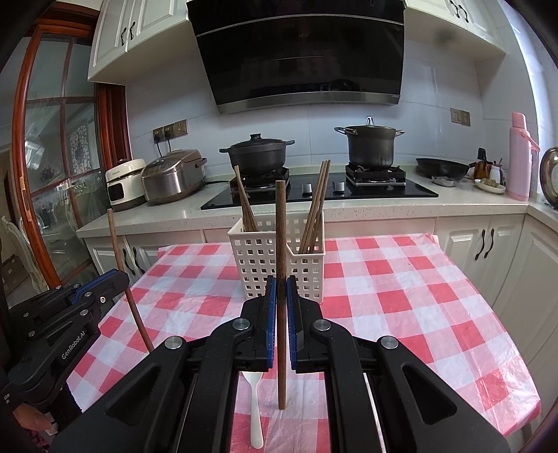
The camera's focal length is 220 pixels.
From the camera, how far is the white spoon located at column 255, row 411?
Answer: 7.4 in from the camera.
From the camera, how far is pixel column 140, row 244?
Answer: 27.7 in from the camera.
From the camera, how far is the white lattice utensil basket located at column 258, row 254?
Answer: 13.1 in from the camera.
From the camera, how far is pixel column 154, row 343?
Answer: 11.4 in from the camera.
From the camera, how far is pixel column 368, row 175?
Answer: 28.2 in from the camera.
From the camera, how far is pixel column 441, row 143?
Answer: 36.1 in from the camera.
